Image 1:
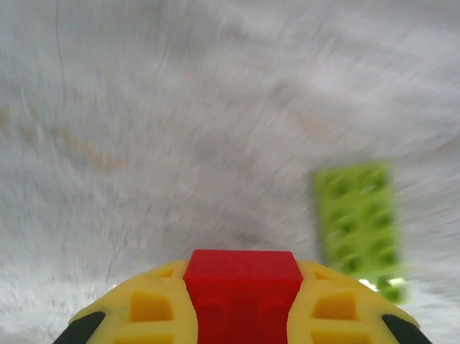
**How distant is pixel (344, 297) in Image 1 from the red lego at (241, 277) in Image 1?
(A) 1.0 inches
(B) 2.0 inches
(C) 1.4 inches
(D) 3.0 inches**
A

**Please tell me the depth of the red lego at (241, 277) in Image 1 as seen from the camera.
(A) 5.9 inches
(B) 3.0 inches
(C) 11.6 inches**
B

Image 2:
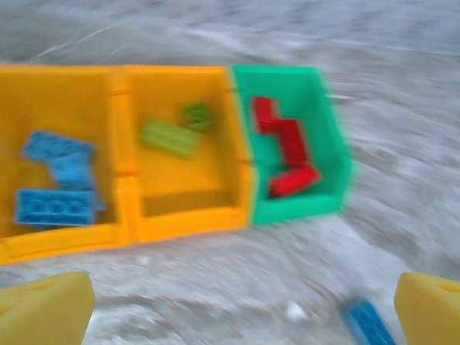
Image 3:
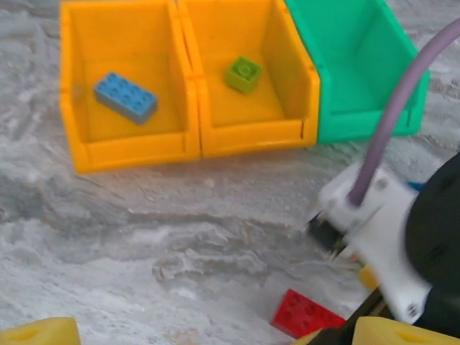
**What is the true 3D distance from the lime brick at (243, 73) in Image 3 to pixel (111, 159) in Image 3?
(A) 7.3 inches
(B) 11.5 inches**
A

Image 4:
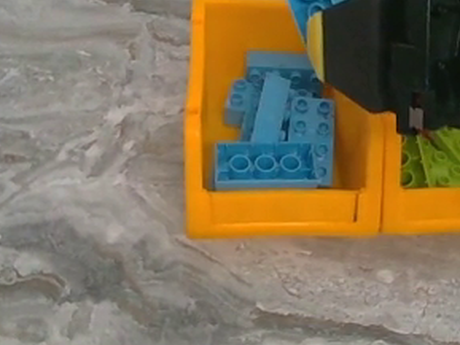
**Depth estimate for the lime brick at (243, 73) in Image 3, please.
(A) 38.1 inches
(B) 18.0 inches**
B

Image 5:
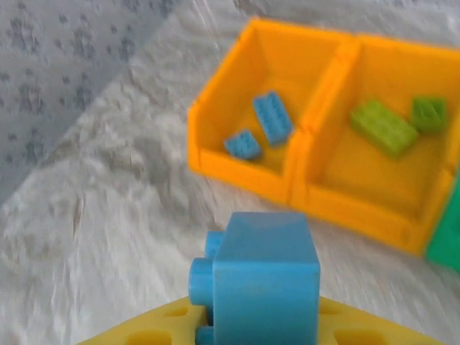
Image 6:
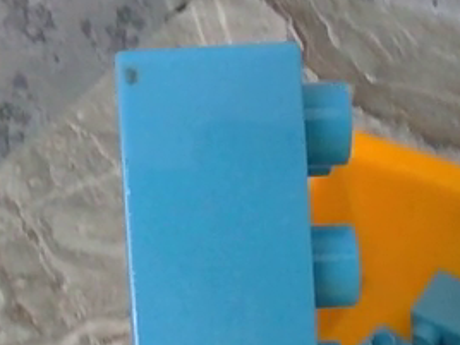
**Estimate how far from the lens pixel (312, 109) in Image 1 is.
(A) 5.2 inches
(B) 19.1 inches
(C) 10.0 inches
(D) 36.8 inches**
A

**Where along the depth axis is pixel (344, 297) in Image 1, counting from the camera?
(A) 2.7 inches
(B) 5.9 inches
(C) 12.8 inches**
A

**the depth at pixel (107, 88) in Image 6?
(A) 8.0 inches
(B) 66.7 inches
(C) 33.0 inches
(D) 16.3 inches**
D

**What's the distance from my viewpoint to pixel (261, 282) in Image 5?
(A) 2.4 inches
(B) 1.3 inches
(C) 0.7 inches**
A

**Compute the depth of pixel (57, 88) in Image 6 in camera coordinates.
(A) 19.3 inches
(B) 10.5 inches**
A

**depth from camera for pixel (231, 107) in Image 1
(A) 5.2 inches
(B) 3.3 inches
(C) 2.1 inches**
A

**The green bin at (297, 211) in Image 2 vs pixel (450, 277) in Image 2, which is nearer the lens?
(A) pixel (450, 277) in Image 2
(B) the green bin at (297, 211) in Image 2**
B

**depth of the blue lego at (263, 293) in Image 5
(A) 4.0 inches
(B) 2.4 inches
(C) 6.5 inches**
B

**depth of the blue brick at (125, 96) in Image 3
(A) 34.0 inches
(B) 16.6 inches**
B

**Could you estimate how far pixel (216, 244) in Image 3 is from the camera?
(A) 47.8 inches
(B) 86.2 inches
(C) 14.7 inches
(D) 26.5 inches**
C

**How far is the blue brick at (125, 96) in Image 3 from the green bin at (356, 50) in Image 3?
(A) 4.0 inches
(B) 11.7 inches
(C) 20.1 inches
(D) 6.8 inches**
B

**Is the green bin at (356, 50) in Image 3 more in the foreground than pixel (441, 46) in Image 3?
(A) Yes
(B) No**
B

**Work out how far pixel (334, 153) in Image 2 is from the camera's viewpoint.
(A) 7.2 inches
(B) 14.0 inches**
B

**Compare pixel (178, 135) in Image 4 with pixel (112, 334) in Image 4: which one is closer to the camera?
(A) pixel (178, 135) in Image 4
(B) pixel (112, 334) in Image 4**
B

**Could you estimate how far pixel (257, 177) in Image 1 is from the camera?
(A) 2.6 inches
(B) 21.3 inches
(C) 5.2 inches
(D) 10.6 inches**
C

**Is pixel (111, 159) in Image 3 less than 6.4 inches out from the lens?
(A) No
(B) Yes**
A

